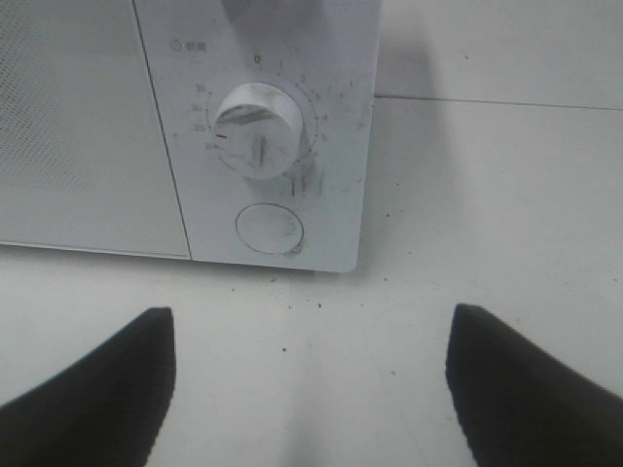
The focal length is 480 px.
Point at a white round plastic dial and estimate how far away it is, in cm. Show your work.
Location: (258, 122)
Endpoints: (248, 177), (266, 84)
Size in the image = sqrt((266 - 248)**2 + (177 - 84)**2) = 95 px
Actual size ~ 4.0 cm
Distance from the camera = focal length * actual size / size in the image = 480 * 4.0 / 95 = 20.2 cm
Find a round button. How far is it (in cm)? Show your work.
Location: (269, 228)
Endpoints: (237, 228), (303, 228)
Size in the image = 303 - 237 = 66 px
Actual size ~ 3.5 cm
Distance from the camera = focal length * actual size / size in the image = 480 * 3.5 / 66 = 25.5 cm
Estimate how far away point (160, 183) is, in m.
0.242
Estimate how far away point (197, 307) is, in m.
0.272
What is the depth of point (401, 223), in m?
0.330
